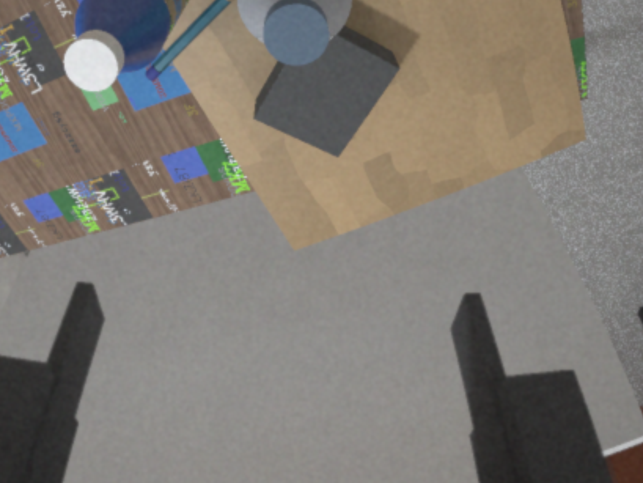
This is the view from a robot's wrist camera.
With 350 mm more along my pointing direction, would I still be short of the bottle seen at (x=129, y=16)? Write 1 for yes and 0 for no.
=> 0
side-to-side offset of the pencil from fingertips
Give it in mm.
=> 77 mm to the left
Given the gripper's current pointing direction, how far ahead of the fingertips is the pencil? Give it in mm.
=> ~337 mm
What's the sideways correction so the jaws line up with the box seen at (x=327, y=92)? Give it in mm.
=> 35 mm to the right
